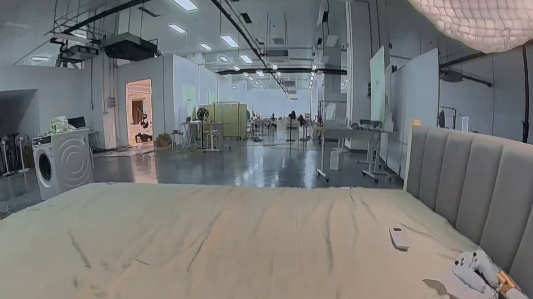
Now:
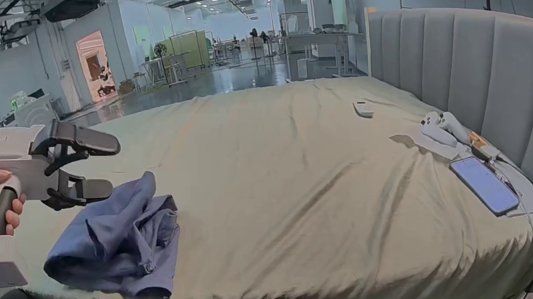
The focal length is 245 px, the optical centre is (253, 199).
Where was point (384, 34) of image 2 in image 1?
[427, 151]
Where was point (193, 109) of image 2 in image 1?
[227, 201]
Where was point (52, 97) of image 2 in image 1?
[92, 129]
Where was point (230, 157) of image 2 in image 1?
[263, 282]
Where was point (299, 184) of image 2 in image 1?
out of view
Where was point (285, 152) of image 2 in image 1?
[320, 289]
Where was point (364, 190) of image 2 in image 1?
out of view
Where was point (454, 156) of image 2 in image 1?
out of view
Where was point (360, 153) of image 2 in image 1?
out of view
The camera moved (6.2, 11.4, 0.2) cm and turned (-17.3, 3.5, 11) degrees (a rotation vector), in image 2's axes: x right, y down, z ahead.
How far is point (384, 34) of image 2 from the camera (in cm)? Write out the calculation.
Same point in image 1: (427, 151)
Lens distortion: too large to triangulate
Depth by eye ≈ 82.3 cm
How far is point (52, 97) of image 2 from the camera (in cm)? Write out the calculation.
Same point in image 1: (92, 129)
Lens distortion: too large to triangulate
Depth by eye ≈ 548.9 cm
